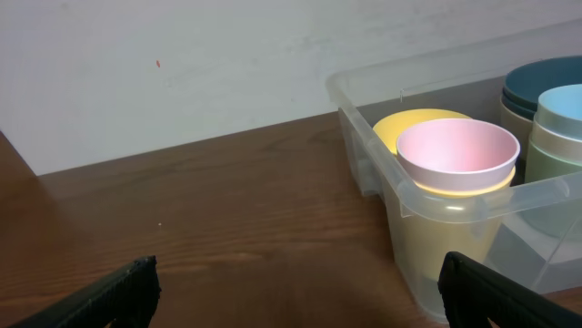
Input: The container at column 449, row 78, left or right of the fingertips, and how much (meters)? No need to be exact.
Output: Best guess: 0.20 meters to the right.
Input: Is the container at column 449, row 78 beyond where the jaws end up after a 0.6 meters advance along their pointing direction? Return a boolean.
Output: False
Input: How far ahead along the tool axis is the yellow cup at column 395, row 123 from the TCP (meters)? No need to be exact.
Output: Approx. 0.30 meters.
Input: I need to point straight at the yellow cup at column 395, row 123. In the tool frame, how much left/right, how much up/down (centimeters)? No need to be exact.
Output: Move the gripper 13 centimeters to the right and 5 centimeters down.
